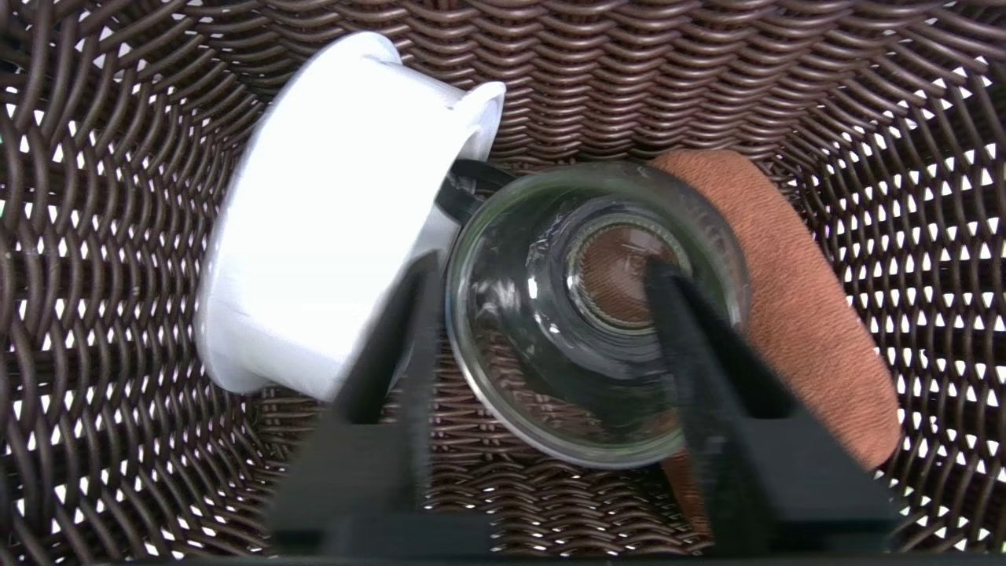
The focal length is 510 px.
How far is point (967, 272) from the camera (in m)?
0.163
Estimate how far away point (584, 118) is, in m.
0.192
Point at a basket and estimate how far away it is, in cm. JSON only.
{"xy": [846, 89], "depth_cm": 17.7}
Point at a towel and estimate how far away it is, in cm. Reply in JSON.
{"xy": [808, 336], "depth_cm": 15.1}
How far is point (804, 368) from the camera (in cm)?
15.0
